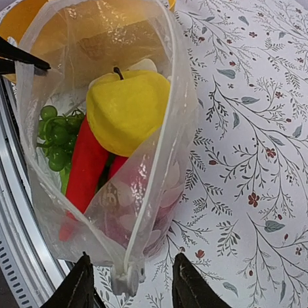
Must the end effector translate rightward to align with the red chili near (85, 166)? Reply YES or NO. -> NO
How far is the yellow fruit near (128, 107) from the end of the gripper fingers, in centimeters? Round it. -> 10 centimeters
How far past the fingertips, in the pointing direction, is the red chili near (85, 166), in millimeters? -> 102 millimeters
